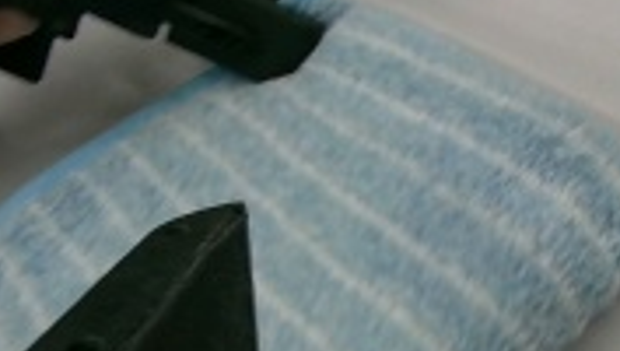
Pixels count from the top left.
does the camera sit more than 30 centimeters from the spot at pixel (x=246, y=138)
Nope
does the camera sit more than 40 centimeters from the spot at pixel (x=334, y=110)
Nope
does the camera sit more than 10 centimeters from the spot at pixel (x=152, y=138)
Yep
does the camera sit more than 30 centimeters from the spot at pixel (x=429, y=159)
Nope
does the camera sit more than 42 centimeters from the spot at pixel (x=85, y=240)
Nope
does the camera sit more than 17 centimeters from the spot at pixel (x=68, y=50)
Yep
